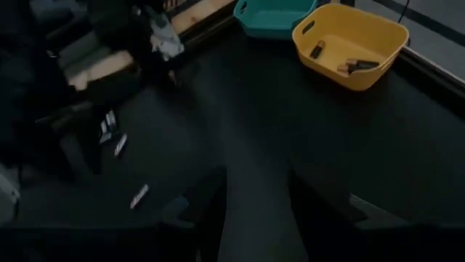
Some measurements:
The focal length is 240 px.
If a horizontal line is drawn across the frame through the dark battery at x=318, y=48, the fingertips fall below it.
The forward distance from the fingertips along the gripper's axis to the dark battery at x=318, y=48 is 36 cm.
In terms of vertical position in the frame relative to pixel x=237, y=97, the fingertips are further down.
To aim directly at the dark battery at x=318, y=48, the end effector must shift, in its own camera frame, up.
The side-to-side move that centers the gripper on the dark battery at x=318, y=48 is 14 cm to the right.
